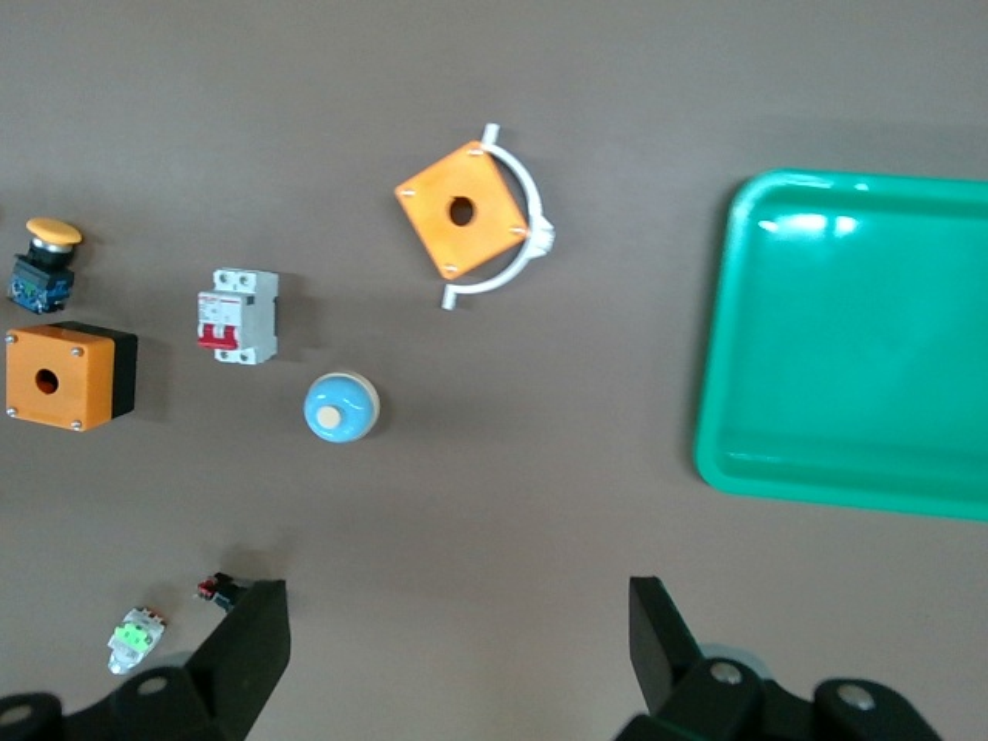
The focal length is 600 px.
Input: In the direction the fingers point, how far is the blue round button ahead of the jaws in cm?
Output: 35.0 cm
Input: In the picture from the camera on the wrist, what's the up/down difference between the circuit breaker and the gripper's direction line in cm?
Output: up by 6.9 cm
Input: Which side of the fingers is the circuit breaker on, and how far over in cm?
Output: left by 19.3 cm
